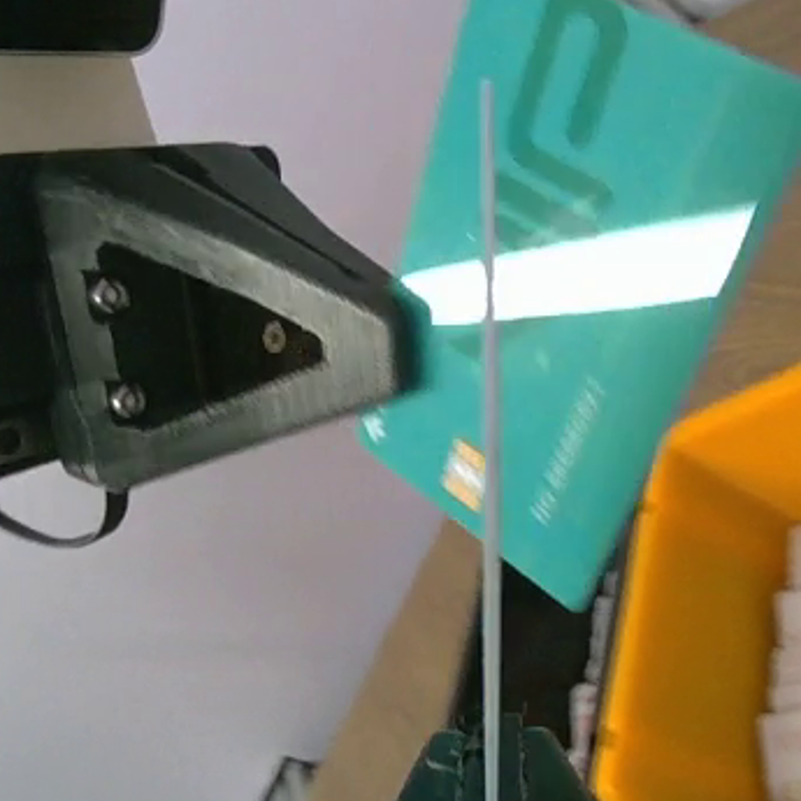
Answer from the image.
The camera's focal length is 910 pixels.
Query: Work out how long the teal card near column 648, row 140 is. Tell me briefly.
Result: Approximately 3.2 inches.
